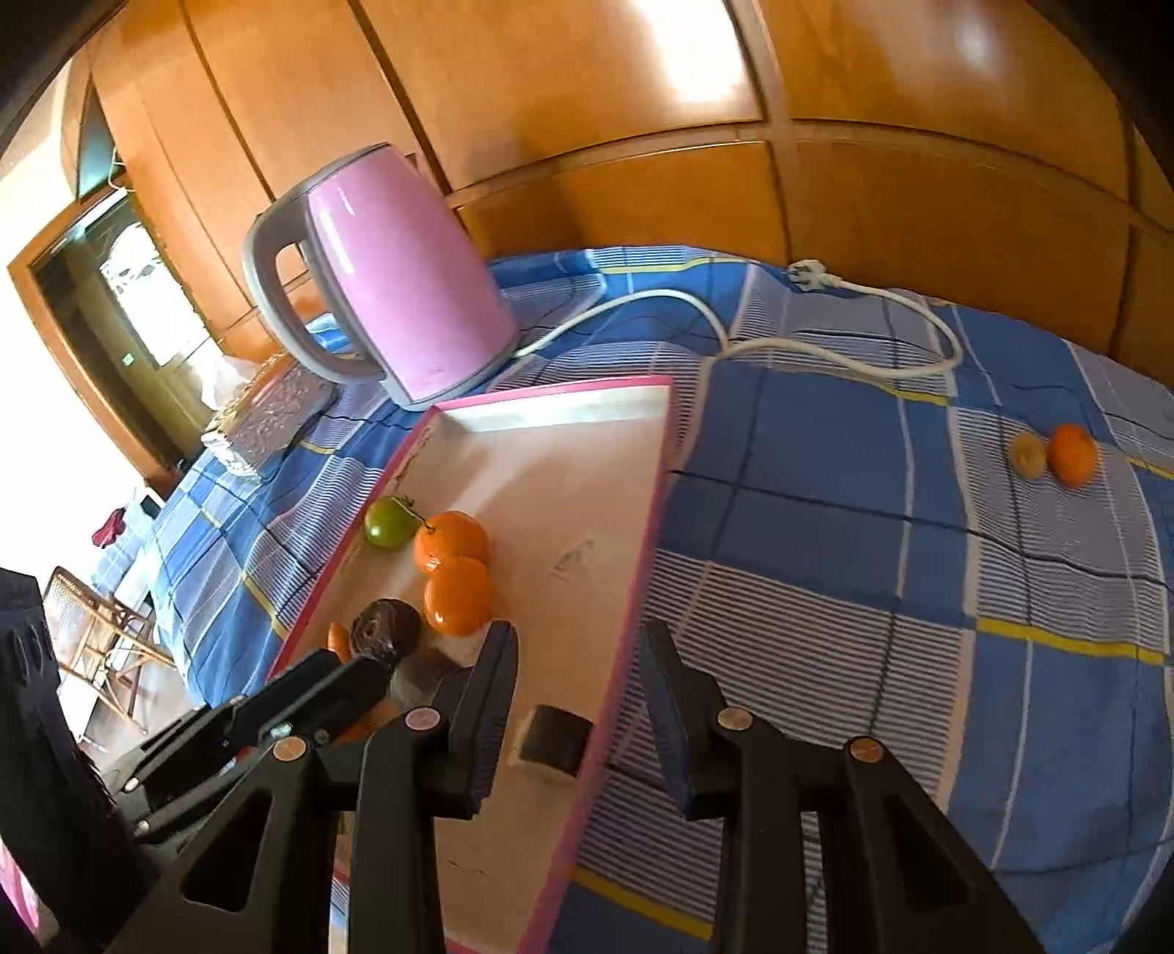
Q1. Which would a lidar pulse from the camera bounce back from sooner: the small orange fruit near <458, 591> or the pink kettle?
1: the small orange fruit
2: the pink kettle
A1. 1

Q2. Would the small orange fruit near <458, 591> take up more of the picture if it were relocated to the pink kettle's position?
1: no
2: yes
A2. 1

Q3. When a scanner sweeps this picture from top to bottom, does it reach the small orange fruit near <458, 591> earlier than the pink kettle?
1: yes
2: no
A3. 2

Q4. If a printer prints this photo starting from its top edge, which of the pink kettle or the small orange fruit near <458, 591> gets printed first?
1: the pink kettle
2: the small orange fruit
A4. 1

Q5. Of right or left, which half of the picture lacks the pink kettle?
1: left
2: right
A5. 2

